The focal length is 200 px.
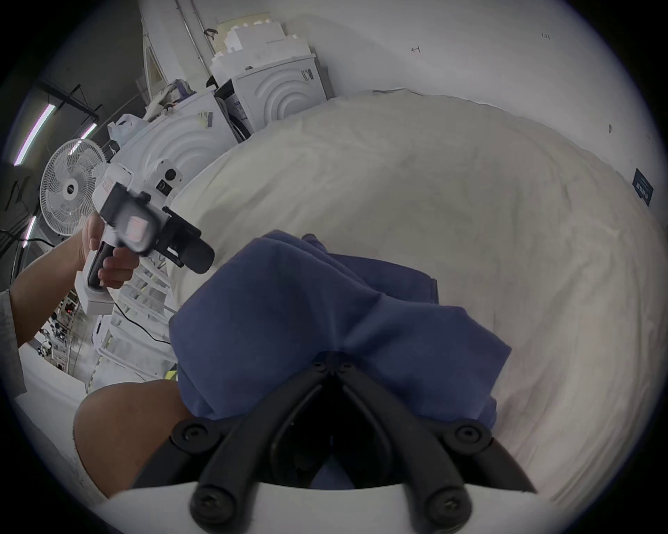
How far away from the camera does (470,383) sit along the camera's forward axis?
0.081m

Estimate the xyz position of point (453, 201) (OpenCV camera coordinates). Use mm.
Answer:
(128, -71, 180)

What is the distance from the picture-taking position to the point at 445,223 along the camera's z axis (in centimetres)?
16.8

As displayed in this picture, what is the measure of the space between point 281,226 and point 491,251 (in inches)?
8.82

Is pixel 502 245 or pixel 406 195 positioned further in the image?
pixel 406 195

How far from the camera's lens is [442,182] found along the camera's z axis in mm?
201

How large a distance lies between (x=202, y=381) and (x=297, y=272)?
0.106 metres

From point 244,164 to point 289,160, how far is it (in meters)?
0.181

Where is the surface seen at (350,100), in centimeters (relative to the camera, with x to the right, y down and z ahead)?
(7.1, -71.1, 64.4)

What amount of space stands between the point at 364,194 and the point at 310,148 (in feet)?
0.762

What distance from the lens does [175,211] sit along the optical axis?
458mm

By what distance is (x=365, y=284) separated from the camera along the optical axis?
148 mm

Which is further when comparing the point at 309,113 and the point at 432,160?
the point at 309,113

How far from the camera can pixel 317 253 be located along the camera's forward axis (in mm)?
154

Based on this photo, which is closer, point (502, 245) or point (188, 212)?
point (502, 245)

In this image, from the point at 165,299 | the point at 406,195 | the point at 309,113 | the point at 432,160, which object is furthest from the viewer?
the point at 165,299

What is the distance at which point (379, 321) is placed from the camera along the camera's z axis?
0.360 feet

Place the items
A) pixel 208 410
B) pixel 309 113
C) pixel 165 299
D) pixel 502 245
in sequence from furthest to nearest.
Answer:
1. pixel 165 299
2. pixel 309 113
3. pixel 502 245
4. pixel 208 410

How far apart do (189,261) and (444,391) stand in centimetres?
26.9

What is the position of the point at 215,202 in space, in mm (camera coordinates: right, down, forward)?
(-253, -137, 357)

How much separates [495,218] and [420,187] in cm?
9.2

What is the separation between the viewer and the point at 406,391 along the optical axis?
0.091 m

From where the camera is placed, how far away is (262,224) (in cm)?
24.6
